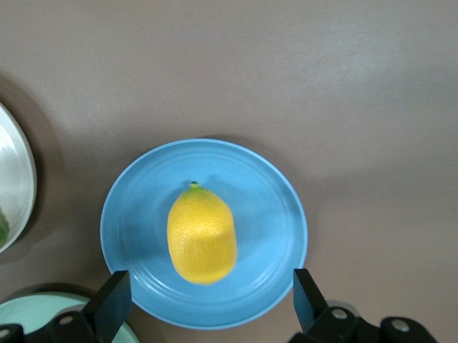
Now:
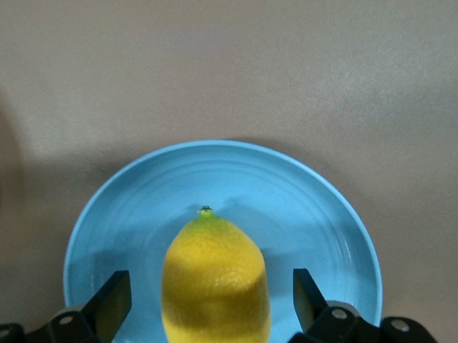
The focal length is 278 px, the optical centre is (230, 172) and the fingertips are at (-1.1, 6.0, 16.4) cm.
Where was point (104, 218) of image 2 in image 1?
[126, 189]
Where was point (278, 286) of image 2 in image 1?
[242, 235]
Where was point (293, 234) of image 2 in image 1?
[253, 200]
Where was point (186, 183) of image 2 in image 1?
[180, 166]
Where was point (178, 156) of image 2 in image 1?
[174, 148]
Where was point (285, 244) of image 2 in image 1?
[248, 206]
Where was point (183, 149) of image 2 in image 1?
[177, 145]
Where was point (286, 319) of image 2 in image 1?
[247, 258]
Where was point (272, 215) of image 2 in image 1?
[239, 187]
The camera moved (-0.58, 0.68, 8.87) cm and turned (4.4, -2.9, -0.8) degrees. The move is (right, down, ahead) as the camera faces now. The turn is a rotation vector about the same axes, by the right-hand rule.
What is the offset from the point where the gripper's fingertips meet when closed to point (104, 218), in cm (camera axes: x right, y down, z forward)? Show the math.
Same point in image 1: (126, 189)
Lens distortion: small
Without the rotation = (126, 189) rotated by (-4.4, 2.9, 0.8) degrees = (141, 209)
Parallax in x = 141 − 104 = 37 px
Pixels from centre = 141 − 230 = -89 px
Depth = (focal length × move right − pixels from centre × move ahead) / parallax = (278 × (-0.58) − (-89) × 8.87) / 37 = (-161.24 − (-789.43)) / 37 = 628.19 / 37 = 17.0 cm
Right of the camera = (x − centre x) × depth / focal length = (104 − 230) × 17.0 / 278 = -7.7 cm
Down from the camera = (y − centre y) × depth / focal length = (218 − 172) × 17.0 / 278 = 2.8 cm
Offset = (right, down, depth) − fingertips = (-7.7, 2.8, 17.0) − (-1.1, 6.0, 16.4) = (-6.6, -3.2, 0.6) cm
Between the fingers? no
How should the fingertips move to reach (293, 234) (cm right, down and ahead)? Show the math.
Same point in image 1: (253, 200)
Lens distortion: small
Without the rotation = (253, 200) rotated by (-4.4, 2.9, 0.8) degrees = (267, 222)
Parallax in x = 267 − 293 = -26 px
Pixels from centre = 267 − 230 = 37 px
Depth = (focal length × move right − pixels from centre × move ahead) / parallax = (278 × (-0.58) − 37 × 8.87) / (-26) = (-161.24 − 328.19) / (-26) = -489.43 / (-26) = 18.8 cm
Right of the camera = (x − centre x) × depth / focal length = (293 − 230) × 18.8 / 278 = 4.3 cm
Down from the camera = (y − centre y) × depth / focal length = (234 − 172) × 18.8 / 278 = 4.2 cm
Offset = (right, down, depth) − fingertips = (4.3, 4.2, 18.8) − (-1.1, 6.0, 16.4) = (5.4, -1.8, 2.4) cm
Between the fingers? no
